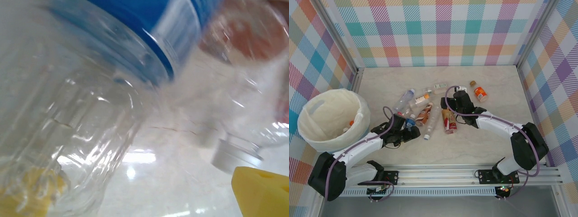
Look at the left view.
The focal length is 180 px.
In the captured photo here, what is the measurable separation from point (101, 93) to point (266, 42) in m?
0.169

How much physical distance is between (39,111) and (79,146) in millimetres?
31

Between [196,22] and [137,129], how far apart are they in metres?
0.090

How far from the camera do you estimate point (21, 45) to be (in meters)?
0.089

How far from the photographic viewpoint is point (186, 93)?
0.140 metres

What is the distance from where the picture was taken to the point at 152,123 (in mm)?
132

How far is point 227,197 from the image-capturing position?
0.195 m

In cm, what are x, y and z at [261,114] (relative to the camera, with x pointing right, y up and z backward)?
(13.1, -0.7, -19.3)

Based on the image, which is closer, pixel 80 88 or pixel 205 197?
pixel 80 88

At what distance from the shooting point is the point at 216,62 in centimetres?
14.9

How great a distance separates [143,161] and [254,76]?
13.8cm

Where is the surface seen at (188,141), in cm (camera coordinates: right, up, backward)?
(4.0, -2.8, -15.2)

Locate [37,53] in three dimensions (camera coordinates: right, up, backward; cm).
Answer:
(-5.5, 2.9, -9.2)

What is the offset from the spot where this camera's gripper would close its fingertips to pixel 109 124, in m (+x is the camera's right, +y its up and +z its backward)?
(-0.022, 0.025, -0.024)

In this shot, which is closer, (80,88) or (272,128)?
(80,88)

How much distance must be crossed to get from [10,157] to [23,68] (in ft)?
0.159

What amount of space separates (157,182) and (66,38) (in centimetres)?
12.4

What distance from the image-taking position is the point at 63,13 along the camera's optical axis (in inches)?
3.72

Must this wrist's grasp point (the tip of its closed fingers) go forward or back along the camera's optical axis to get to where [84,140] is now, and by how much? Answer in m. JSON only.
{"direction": "forward", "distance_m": 0.019}

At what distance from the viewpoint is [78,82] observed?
10.3 centimetres

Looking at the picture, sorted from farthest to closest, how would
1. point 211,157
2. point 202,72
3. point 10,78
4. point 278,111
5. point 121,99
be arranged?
1. point 278,111
2. point 211,157
3. point 202,72
4. point 121,99
5. point 10,78

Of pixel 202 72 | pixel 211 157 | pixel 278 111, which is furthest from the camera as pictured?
pixel 278 111

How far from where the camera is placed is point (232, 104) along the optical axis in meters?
0.167

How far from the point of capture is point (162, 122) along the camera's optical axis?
13.7 cm

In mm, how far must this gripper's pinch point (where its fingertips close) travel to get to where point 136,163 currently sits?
43

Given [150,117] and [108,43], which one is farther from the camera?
[150,117]

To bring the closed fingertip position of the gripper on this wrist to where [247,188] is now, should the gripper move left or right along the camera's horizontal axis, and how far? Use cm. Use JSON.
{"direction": "right", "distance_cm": 4.8}
